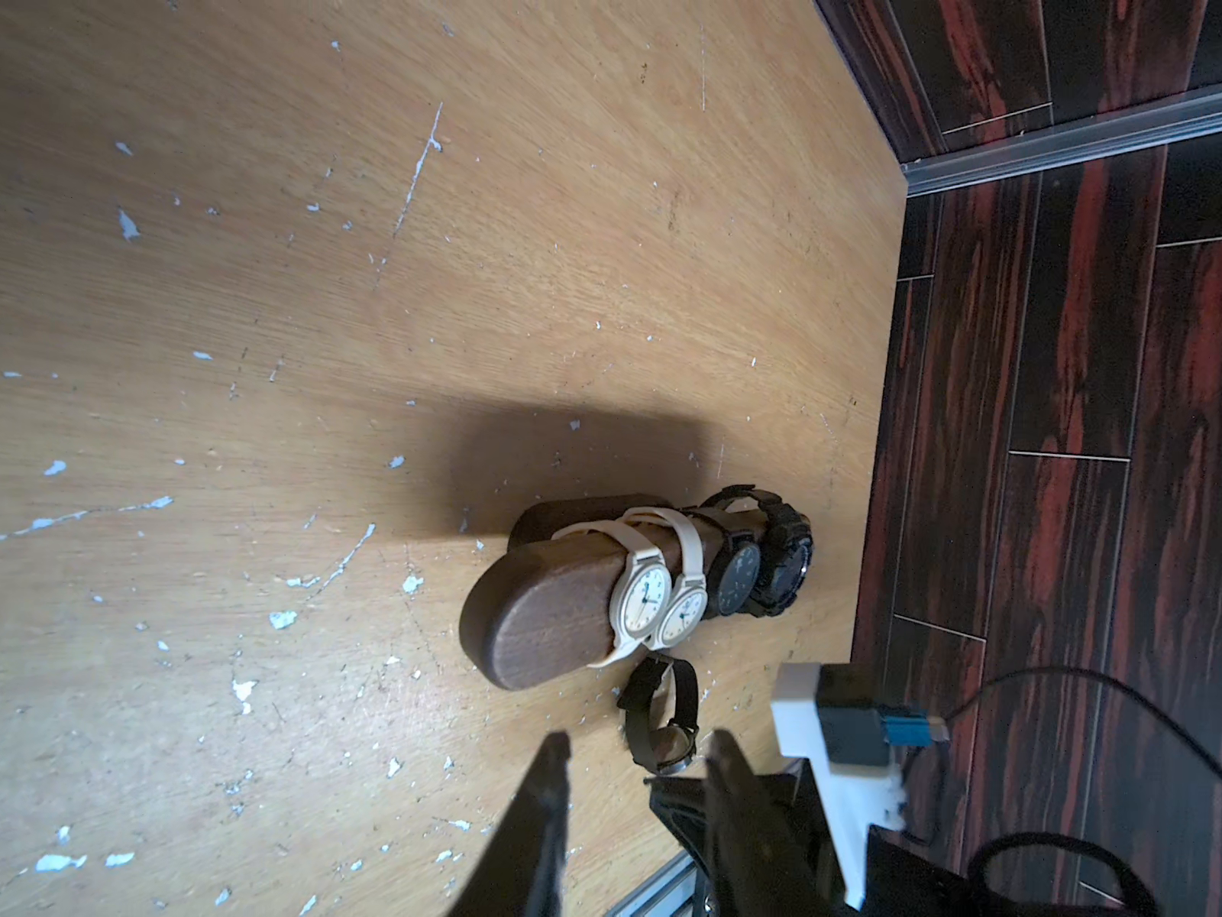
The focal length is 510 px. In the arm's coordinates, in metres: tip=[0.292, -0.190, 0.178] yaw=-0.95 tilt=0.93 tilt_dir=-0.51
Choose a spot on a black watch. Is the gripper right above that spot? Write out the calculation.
Black watch: pixel (787, 545)
Where the gripper would land: (303, 570)
Gap right in the image ≈ 0.211 m
Gap up in the image ≈ -0.017 m (as if seen from straight overhead; perspective puts the point's pixel above the landing spot)
Image right, in the arm's axes = (cos(yaw), sin(yaw)) = (cos(-0.95), sin(-0.95)) = (0.582, -0.813)
Image up, in the arm's axes = (-sin(yaw), cos(yaw)) = (0.813, 0.582)
Move = gap right * image right + gap up * image up = 0.211 * (0.582, -0.813) + (-0.017) * (0.813, 0.582) = (0.109, -0.181) m
Goal = tip + move = (0.292, -0.190) + (0.109, -0.181) = (0.401, -0.371) m
Distance to move = sqrt(0.109^2 + (-0.181)^2) = 0.211 m
Lined up (within 0.02 m)? 0.211 >= 0.02, so no
